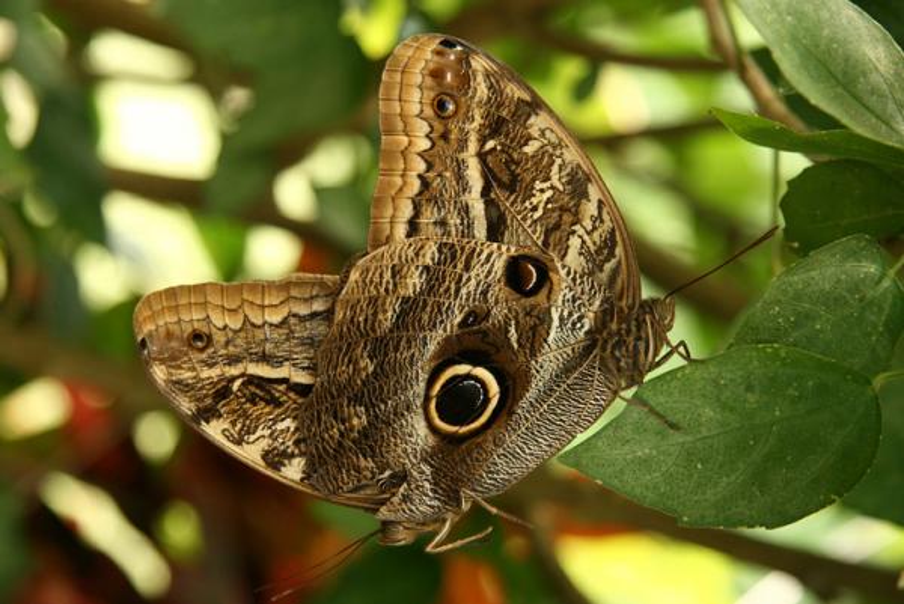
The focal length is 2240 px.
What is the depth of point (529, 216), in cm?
43.8
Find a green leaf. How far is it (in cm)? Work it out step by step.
Position in the image: (742, 439)
Endpoints: (567, 463), (877, 417)
Apparent span = √((877 − 567)² + (463 − 417)²) = 313 px
True span ≈ 5.4 cm
Distance from the camera = focal length × true span / apparent span = 2240 × 5.4 / 313 = 38.6 cm
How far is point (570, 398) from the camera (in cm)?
44.3
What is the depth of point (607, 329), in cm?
44.4
